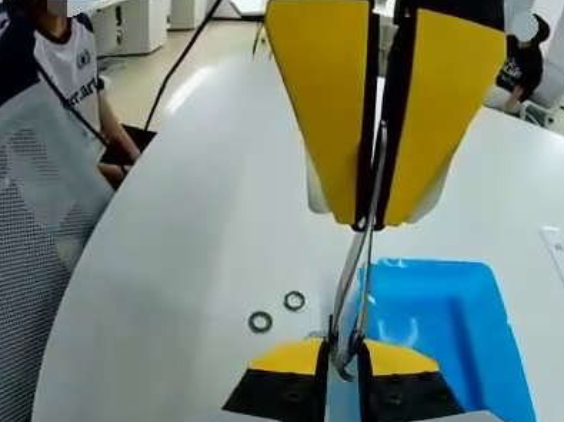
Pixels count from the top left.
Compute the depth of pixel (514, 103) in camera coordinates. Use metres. Estimated at 1.458m.
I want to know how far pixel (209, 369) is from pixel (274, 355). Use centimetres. Estimated: 14.3cm.
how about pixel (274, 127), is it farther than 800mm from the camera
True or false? false
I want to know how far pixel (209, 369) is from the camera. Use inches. It's 7.9in away.
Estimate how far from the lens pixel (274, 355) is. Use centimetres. Depth: 9.0cm.
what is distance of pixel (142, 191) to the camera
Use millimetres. About 324mm.
